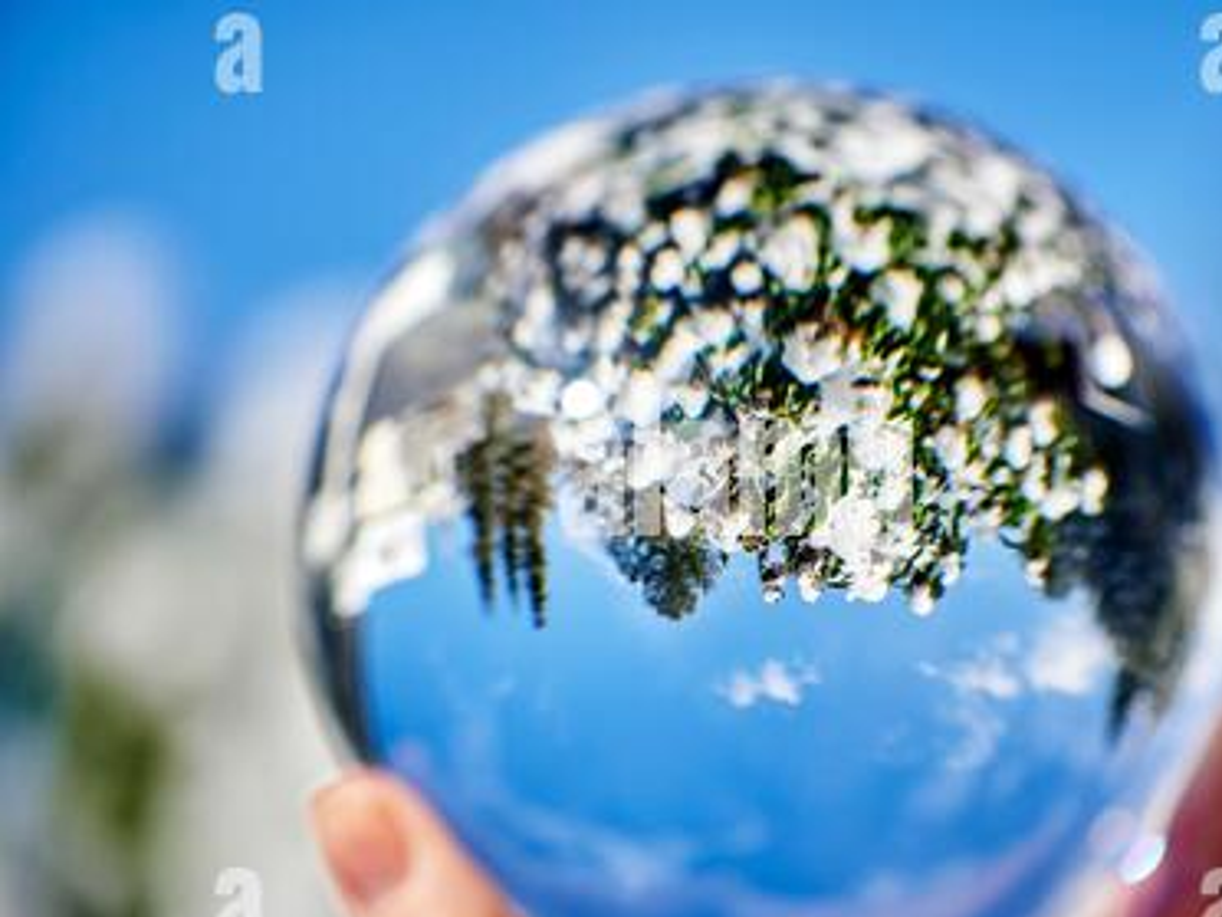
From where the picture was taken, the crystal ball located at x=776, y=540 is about 20.9 cm away.
